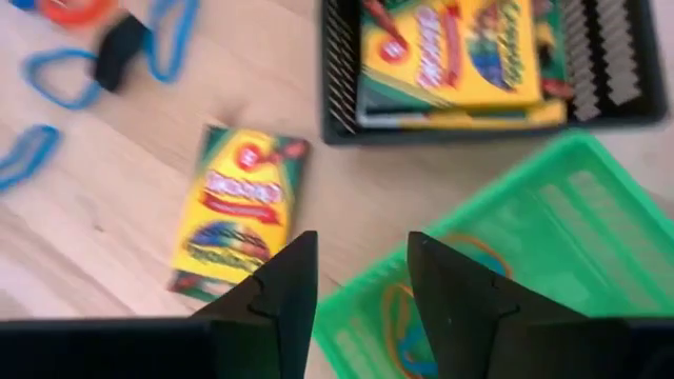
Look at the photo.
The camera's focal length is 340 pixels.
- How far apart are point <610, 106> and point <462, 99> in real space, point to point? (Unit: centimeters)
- Roughly 7.3 cm.
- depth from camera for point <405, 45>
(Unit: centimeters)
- Roughly 20.3 cm.
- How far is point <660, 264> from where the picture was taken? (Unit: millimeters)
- Roughly 164 mm.
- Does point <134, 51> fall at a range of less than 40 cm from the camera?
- Yes.
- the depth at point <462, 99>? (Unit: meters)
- Roughly 0.193 m.
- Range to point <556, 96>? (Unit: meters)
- Roughly 0.186 m.
